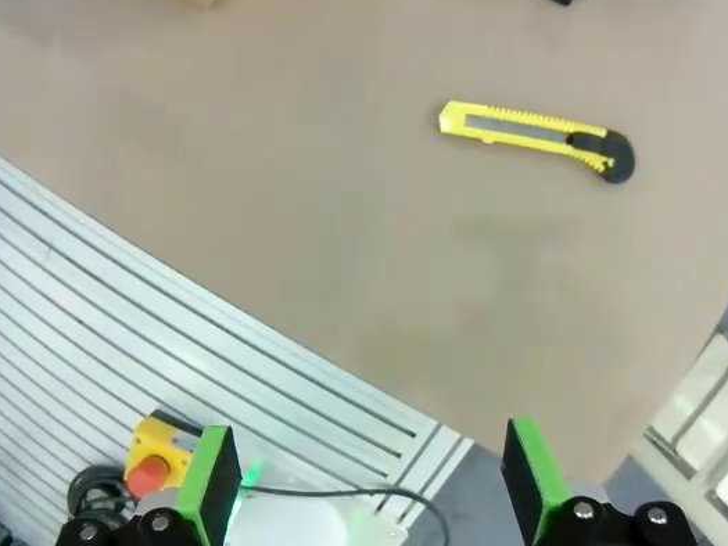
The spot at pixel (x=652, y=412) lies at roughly 36.7 cm from the camera.
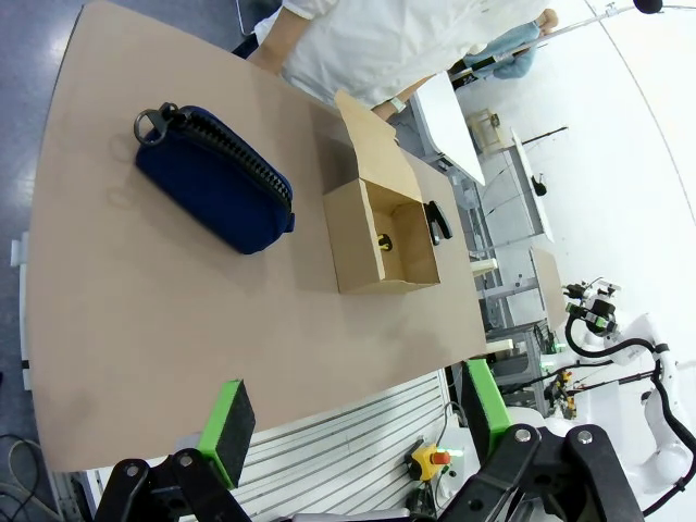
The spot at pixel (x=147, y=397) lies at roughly 36.3 cm from the camera.
